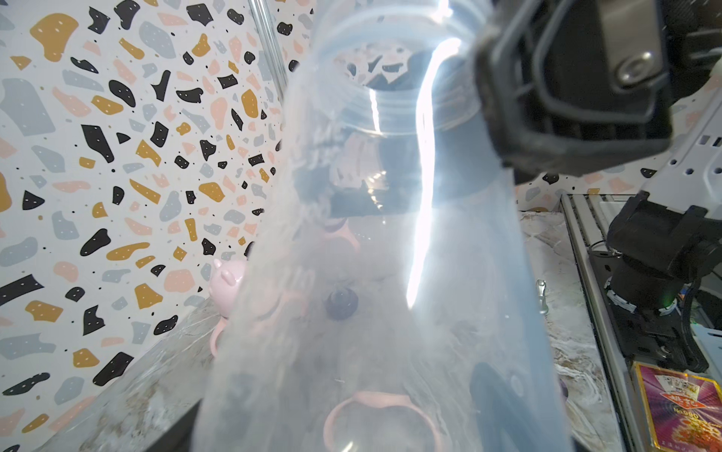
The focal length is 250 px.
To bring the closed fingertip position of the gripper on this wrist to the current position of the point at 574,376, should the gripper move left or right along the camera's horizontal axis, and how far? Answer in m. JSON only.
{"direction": "right", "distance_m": 0.276}

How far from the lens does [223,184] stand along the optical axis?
2.059ft

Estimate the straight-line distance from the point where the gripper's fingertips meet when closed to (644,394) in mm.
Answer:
391

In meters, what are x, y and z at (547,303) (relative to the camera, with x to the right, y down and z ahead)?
(0.309, 0.102, 0.408)

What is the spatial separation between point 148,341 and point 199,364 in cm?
16.9

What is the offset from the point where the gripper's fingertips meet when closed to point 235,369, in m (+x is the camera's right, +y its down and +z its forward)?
(-0.153, 0.107, 0.222)

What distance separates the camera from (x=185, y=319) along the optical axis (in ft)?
1.763

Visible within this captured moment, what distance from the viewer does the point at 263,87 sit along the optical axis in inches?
27.87

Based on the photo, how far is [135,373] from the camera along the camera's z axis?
448 millimetres

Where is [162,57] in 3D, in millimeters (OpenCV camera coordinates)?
(-383, -329, 495)

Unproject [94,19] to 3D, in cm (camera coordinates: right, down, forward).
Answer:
(-42.7, -33.1, 41.0)

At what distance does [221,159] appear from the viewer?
0.618 meters

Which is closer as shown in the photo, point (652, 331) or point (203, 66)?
point (652, 331)

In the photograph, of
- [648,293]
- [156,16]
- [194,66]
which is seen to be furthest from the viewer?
[194,66]

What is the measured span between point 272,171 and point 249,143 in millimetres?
101

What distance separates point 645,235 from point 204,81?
0.811 metres

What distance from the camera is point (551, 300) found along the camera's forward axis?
1.345 ft

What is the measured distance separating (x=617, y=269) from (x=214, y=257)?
0.776m

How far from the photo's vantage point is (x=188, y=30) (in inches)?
20.90

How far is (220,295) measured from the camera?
1.004 ft

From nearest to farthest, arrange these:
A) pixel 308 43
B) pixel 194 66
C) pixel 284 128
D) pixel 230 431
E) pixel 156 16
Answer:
pixel 230 431, pixel 156 16, pixel 194 66, pixel 308 43, pixel 284 128

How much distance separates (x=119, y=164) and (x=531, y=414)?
71.9 centimetres

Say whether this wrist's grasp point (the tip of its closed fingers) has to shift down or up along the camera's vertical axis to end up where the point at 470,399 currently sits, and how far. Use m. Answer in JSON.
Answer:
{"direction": "down", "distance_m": 0.131}

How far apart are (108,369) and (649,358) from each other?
83.7 cm

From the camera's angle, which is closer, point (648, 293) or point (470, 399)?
point (470, 399)

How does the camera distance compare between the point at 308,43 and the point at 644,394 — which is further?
the point at 308,43

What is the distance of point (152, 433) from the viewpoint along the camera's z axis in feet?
1.171
